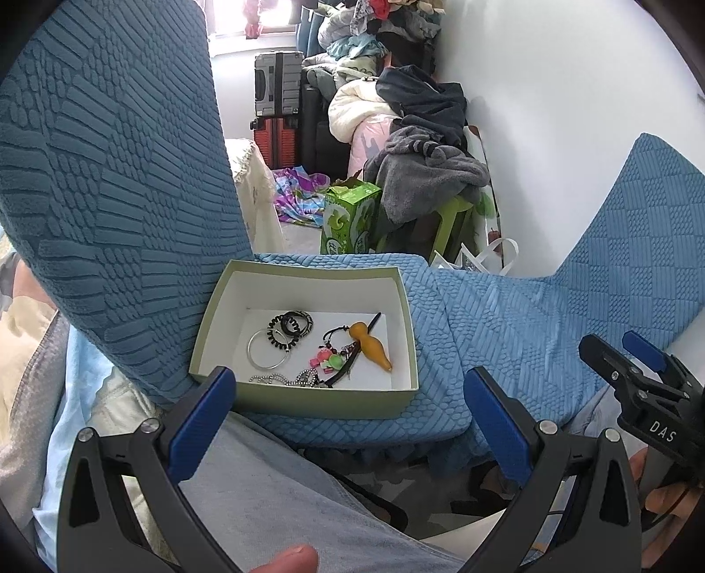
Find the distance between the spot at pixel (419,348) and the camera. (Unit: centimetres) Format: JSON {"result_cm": 40.4}
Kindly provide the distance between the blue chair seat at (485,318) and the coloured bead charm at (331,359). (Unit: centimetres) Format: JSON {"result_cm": 29.5}
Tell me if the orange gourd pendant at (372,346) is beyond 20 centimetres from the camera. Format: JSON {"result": true}
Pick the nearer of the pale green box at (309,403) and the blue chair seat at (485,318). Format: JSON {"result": "pale green box"}
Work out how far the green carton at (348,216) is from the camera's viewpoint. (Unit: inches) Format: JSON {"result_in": 32.5}
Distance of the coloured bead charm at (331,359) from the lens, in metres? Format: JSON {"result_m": 0.371}
